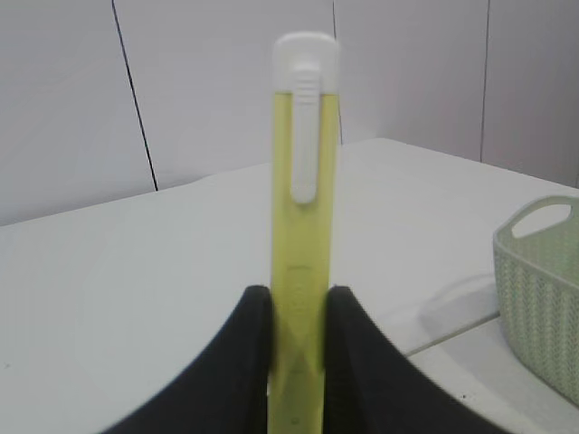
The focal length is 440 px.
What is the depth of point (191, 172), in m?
0.846
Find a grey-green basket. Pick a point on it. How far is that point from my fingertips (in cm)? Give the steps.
Where the fingertips would meet: pixel (298, 319), depth ≈ 12.0 cm
Grey-green basket: pixel (541, 338), depth ≈ 28.7 cm
Ahead = object depth - fingertip depth = 28.7 - 12.0 = 16.7 cm
Right of the fingertips ≈ 15.8 cm
Down from the fingertips ≈ 5.5 cm
Total distance = √(ahead² + right² + down²) = √(16.7² + 15.8² + 5.5²) = 23.6 cm
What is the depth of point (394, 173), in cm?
75.6
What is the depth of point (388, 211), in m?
0.611
